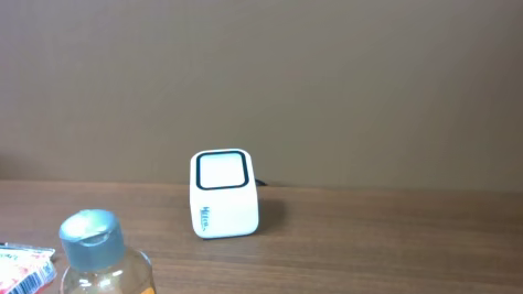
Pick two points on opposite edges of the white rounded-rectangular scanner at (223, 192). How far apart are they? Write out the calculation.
Actual size ≈ 8.8 cm
Edge pixels: (190, 196), (256, 190)
Apparent size = √((256 - 190)² + (196 - 190)²) = 66 px
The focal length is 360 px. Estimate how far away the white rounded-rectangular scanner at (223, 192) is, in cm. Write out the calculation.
Depth = focal length · actual size / apparent size = 360 · 8.8 / 66 = 48.0 cm
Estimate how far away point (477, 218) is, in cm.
52.5
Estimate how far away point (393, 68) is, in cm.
53.8
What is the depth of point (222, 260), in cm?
44.6
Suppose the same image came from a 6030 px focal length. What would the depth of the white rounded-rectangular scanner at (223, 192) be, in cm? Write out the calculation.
Depth = focal length · actual size / apparent size = 6030 · 8.8 / 66 = 804.0 cm
